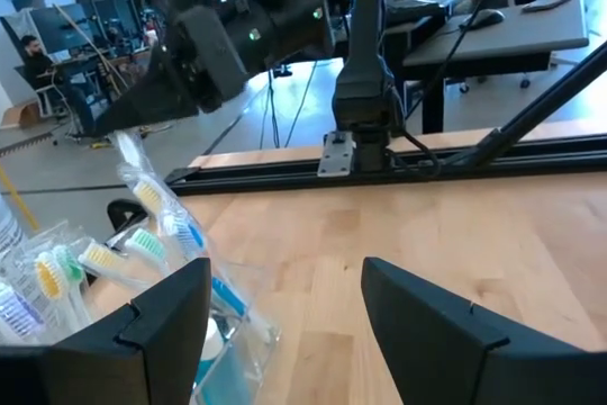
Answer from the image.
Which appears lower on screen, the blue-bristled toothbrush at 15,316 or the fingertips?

the blue-bristled toothbrush at 15,316

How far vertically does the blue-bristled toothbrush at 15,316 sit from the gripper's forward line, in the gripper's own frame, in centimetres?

6.0 centimeters down

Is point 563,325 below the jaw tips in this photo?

yes

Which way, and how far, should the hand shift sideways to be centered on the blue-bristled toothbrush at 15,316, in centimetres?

13.0 centimeters to the left

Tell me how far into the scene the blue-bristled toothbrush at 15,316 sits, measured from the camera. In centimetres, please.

18.3 centimeters

